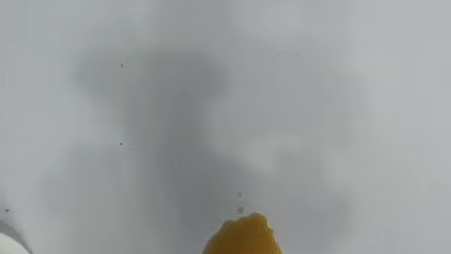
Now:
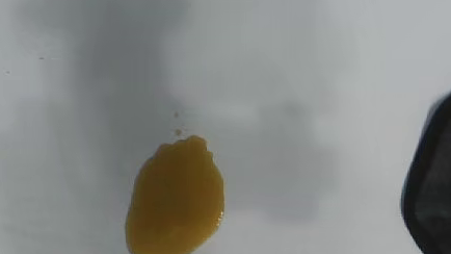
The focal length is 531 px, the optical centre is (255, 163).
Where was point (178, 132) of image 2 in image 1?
[240, 210]
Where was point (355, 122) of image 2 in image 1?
[406, 202]
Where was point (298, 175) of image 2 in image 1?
[353, 252]
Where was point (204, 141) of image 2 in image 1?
[264, 218]
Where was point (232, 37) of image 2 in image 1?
[289, 127]
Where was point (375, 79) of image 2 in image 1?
[423, 163]
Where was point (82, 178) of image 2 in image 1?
out of view
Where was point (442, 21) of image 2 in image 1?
out of view
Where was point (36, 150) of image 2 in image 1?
[113, 228]
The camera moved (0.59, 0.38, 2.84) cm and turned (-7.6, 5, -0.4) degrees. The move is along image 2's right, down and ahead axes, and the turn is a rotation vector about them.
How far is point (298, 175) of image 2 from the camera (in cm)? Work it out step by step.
In image 1: (353, 252)
Lens distortion: small
Corrected for the turn = (353, 252) rotated by (7.6, -5, 0.4) degrees = (304, 181)
Disparity in x = 304 - 298 = 6 px, too small to triangulate
Depth ≈ 28.4 cm
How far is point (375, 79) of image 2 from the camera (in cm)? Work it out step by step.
In image 1: (423, 163)
Lens distortion: small
Corrected for the turn = (423, 163) rotated by (7.6, -5, 0.4) degrees = (375, 94)
Disparity in y = 94 - 79 = 15 px
Pixels from centre = 94 - 163 = -69 px
Depth = (focal length * move down - pixels from centre * move ahead) / disparity = (531 * 0.38 - (-69) * 2.84) / 15 = (201.78 - (-195.96)) / 15 = 397.74 / 15 = 26.5 cm
